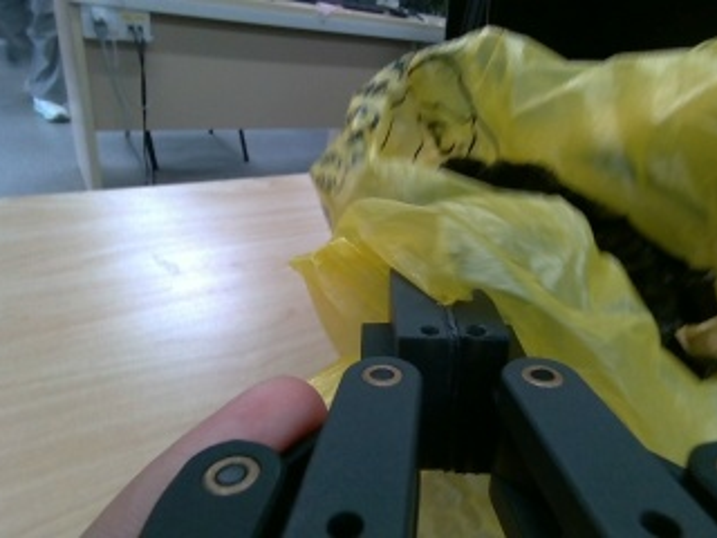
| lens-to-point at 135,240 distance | 43.6 centimeters |
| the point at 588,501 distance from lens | 4.9 centimeters |
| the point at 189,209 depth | 50.2 centimeters |
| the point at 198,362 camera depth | 32.1 centimeters |
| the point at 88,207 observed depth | 47.6 centimeters |
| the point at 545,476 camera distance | 5.7 centimeters |
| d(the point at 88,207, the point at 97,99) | 120.3 centimeters |
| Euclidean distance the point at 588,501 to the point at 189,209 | 50.1 centimeters |
